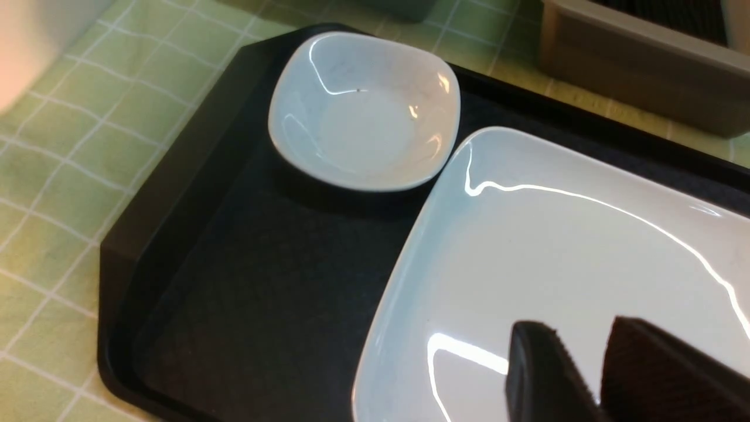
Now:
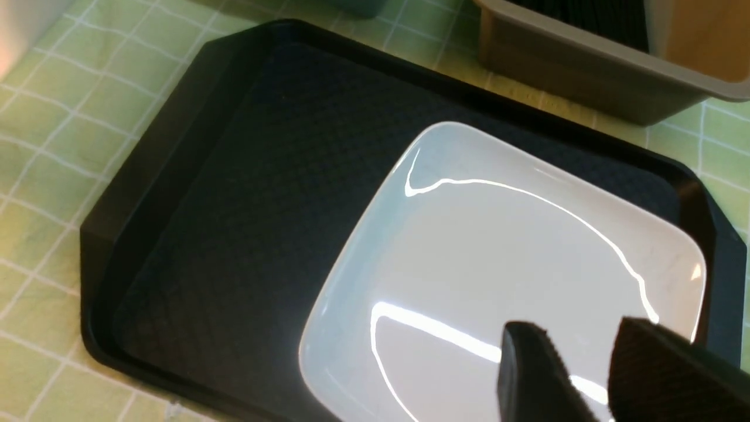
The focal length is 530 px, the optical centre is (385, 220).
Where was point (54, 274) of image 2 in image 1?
[73, 294]
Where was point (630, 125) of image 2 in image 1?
[711, 137]
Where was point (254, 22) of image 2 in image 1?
[293, 27]
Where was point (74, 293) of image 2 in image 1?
[92, 316]
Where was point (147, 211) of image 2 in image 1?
[174, 226]
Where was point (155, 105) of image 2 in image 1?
[187, 113]
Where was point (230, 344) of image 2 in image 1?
[260, 378]
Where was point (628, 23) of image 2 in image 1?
[703, 20]
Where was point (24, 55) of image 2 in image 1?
[53, 62]
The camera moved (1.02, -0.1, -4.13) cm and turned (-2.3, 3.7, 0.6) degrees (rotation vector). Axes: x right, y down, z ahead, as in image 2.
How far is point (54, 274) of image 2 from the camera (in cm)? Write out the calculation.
In image 1: (73, 294)
Lens distortion: small
Corrected for the turn = (73, 294) rotated by (2.3, -3.7, -0.6) degrees = (27, 279)
Disparity in x = 27 - 54 = -27 px
Pixels from centre = 27 - 385 = -358 px
Depth = (focal length · move right - pixels from centre · move ahead) / disparity = (530 · 1.02 - (-358) · (-4.13)) / (-27) = (540.6 - 1478.54) / (-27) = -937.94 / (-27) = 34.7 cm
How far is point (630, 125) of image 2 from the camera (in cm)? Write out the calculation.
In image 1: (711, 137)
Lens distortion: small
Corrected for the turn = (711, 137) rotated by (2.3, -3.7, -0.6) degrees = (667, 115)
Disparity in x = 667 - 630 = 37 px
Pixels from centre = 667 - 385 = 282 px
Depth = (focal length · move right - pixels from centre · move ahead) / disparity = (530 · 1.02 - 282 · (-4.13)) / 37 = (540.6 - (-1164.66)) / 37 = 1705.26 / 37 = 46.1 cm
